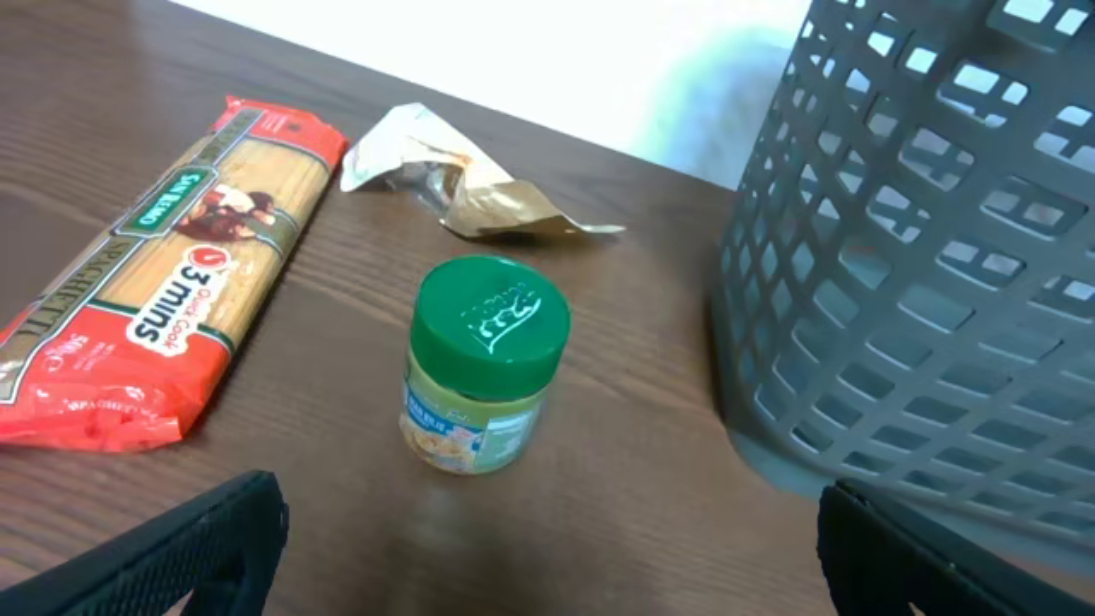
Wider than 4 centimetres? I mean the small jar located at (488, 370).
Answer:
Yes.
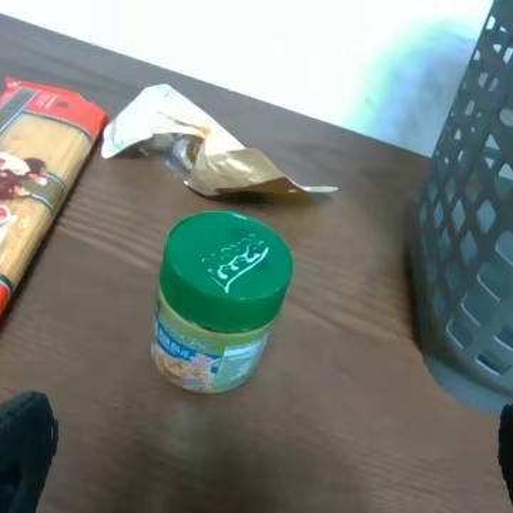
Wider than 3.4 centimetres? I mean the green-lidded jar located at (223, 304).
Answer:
Yes.
